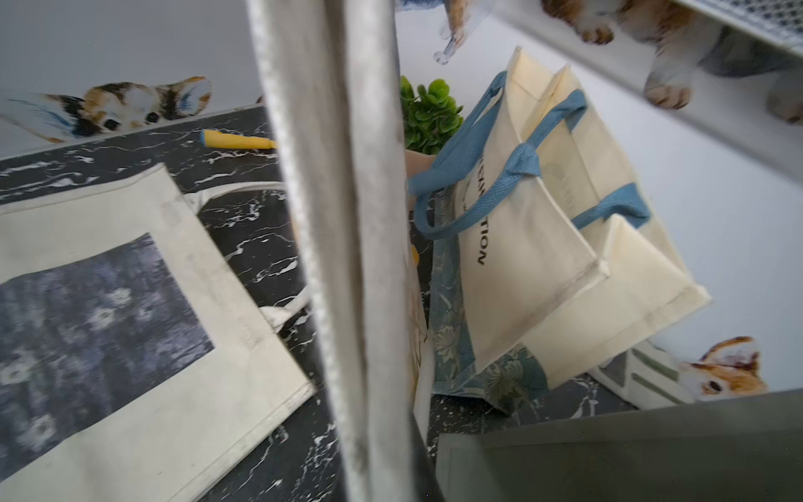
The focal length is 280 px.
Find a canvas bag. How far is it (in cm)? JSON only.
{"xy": [561, 277], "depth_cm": 17.2}
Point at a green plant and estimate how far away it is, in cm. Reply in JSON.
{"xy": [430, 110], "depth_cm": 37.7}
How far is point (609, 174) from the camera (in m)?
0.24
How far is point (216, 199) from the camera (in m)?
0.41
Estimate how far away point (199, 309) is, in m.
0.30
